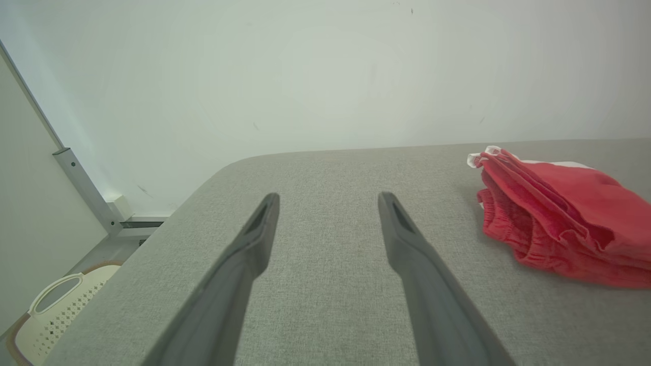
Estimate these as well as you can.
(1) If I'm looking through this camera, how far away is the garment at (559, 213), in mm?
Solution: Depth: 190 millimetres.
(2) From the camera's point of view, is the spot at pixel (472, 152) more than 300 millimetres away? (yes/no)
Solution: Yes.
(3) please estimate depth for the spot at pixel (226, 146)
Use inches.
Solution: 28.2 inches.
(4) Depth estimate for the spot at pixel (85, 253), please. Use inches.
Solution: The spot at pixel (85, 253) sits about 31.7 inches away.
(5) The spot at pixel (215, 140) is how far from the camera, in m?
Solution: Maybe 0.713 metres.
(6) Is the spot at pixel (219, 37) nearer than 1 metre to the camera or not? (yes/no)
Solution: Yes.
